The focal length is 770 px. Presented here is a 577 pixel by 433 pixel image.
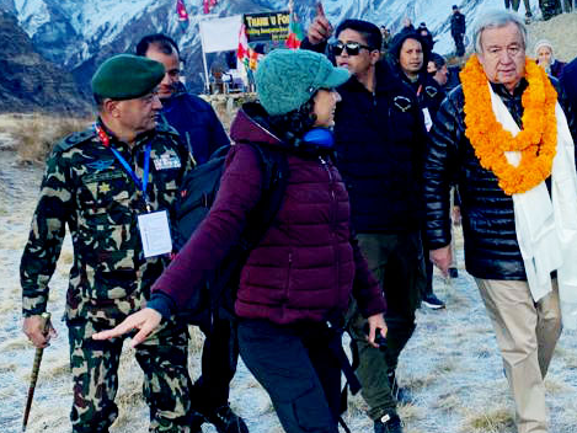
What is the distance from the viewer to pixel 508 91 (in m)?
3.48

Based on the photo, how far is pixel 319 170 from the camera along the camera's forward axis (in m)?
2.69

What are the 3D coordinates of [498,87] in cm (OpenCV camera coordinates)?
(98, -60, 349)

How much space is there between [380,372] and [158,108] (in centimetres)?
166

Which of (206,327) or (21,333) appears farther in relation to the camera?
(21,333)

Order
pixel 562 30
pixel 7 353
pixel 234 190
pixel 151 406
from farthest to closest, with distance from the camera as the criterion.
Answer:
pixel 562 30 → pixel 7 353 → pixel 151 406 → pixel 234 190

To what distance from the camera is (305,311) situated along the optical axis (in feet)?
8.58

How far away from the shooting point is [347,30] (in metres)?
4.04

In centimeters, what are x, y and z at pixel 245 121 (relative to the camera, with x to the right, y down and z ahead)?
(-14, -33, 265)

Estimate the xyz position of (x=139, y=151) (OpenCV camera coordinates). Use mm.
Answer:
(-625, -283, 3398)

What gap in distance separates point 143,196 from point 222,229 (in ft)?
3.09

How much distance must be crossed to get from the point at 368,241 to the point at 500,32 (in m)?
1.31

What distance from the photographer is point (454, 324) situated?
5.85m

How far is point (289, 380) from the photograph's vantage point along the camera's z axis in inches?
102

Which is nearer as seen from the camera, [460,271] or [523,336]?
[523,336]

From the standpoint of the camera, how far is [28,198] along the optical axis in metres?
15.1

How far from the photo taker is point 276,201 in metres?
2.57

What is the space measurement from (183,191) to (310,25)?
1940mm

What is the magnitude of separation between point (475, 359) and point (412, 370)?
0.44 meters

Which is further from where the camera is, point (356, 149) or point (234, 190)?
point (356, 149)

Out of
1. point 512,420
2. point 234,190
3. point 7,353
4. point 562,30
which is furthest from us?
point 562,30

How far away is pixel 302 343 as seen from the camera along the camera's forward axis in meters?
2.65

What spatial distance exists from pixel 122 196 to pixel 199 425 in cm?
116
